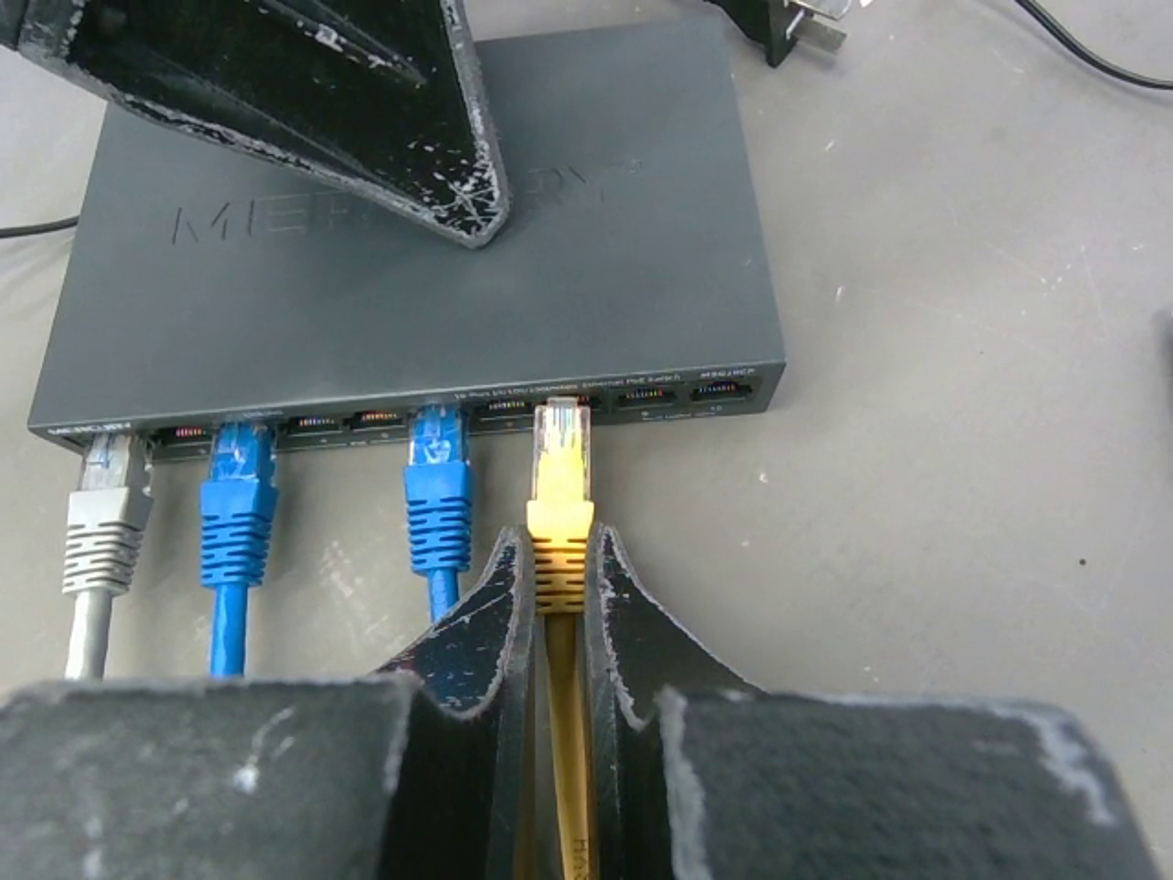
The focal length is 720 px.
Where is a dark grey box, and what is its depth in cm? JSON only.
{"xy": [239, 288], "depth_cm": 16.0}
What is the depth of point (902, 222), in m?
0.18
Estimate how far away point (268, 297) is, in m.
0.16
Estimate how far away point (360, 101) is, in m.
0.13
